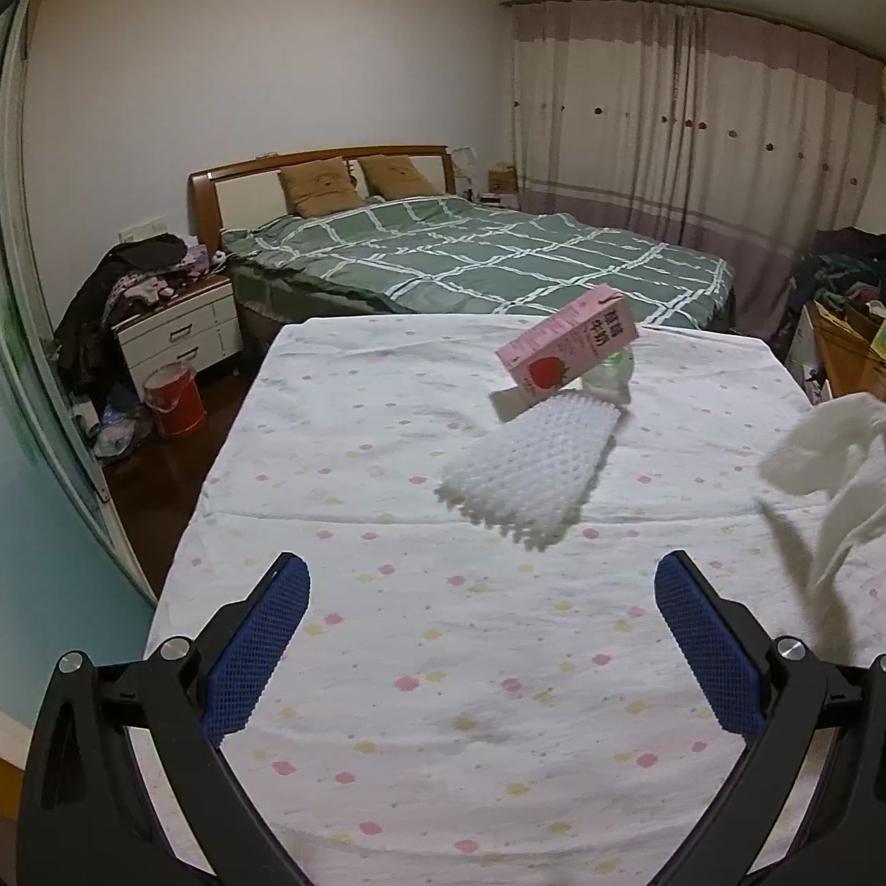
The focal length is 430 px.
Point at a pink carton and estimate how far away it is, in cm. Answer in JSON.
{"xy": [568, 345], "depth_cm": 35.5}
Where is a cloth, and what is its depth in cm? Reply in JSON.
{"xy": [551, 678], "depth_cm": 18.7}
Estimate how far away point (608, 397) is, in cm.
40.1
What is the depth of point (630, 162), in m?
2.55
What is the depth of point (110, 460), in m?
1.31
